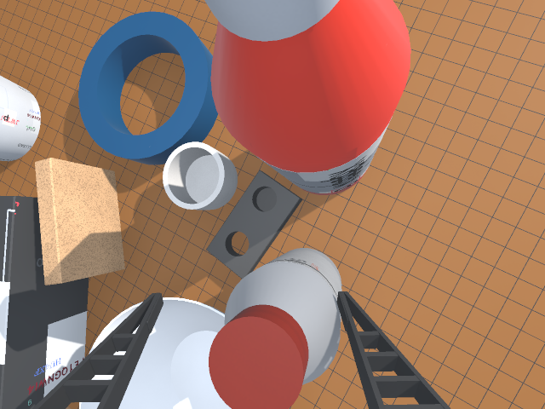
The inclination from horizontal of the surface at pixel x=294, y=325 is 88°.
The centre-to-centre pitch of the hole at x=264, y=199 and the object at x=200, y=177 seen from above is 2 in.
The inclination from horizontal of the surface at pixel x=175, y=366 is 1°.
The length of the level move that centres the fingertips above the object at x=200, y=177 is 3 in.
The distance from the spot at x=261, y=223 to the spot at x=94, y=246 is 5 in.
